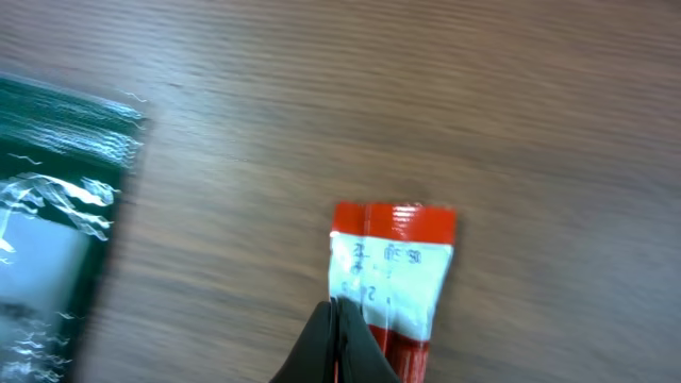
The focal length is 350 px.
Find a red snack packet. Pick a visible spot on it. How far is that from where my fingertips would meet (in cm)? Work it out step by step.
Where the fingertips would meet: pixel (336, 317), depth ≈ 9.5 cm
Red snack packet: pixel (391, 238), depth ≈ 9.4 cm
Ahead = object depth − fingertip depth = 9.4 − 9.5 = -0.1 cm
Right of the fingertips ≈ 1.5 cm
Down from the fingertips ≈ -2.2 cm
Straight-line distance = √(ahead² + right² + down²) = √((-0.1)² + 1.5² + (-2.2)²) = 2.7 cm
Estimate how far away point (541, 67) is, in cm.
9.2
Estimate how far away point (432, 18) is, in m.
0.095
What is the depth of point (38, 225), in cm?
10.6
